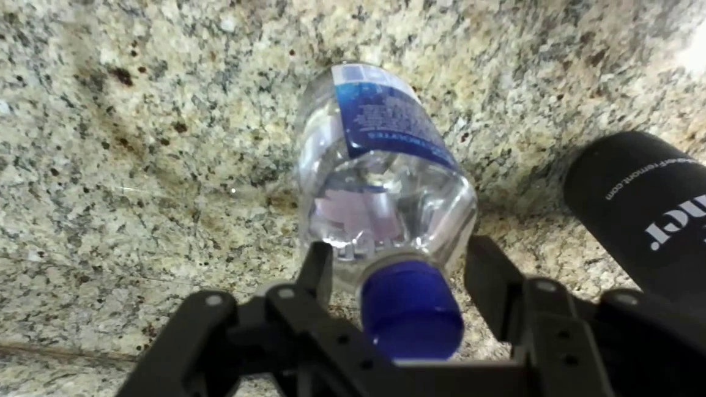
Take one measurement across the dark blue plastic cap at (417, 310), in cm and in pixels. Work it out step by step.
Actual size: about 2.9 cm
Endpoints: (361, 310), (459, 310)
Size in pixels = 459 - 361 = 98 px
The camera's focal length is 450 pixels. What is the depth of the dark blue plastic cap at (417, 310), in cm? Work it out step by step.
Distance = focal length * actual size / size in pixels = 450 * 2.9 / 98 = 13.3 cm
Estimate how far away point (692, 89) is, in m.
0.283
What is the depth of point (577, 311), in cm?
12.1
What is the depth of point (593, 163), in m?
0.291
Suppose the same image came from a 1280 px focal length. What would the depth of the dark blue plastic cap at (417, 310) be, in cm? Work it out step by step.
Distance = focal length * actual size / size in pixels = 1280 * 2.9 / 98 = 37.9 cm
